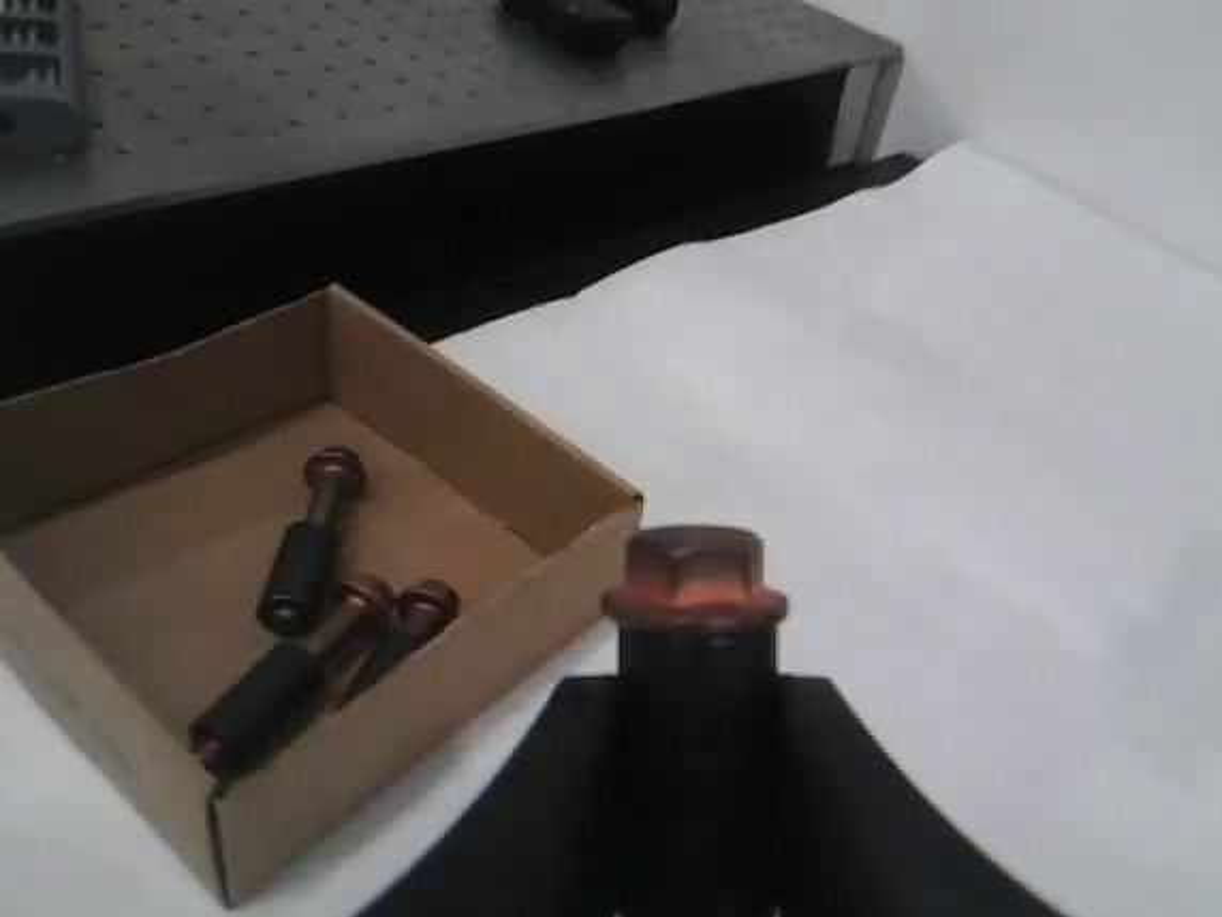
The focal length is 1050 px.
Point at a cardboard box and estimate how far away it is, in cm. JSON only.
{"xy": [154, 486], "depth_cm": 33.9}
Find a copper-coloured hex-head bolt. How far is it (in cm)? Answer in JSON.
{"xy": [691, 576], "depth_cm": 10.4}
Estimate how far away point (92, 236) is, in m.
0.371
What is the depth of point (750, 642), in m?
0.101
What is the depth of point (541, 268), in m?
0.505
